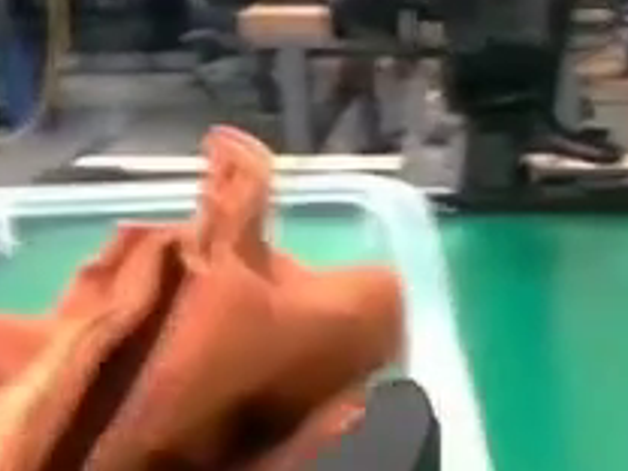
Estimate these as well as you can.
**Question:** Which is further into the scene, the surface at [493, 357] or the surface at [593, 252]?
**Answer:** The surface at [593, 252]

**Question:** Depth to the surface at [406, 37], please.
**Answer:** 20.8 in

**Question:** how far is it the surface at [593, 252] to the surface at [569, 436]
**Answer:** 9.6 in

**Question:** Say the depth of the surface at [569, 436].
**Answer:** 17.6 in

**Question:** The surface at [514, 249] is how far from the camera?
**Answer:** 26.9 in

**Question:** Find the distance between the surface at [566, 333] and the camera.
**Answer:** 21.7 in

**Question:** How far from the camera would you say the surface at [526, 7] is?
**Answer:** 19.5 in

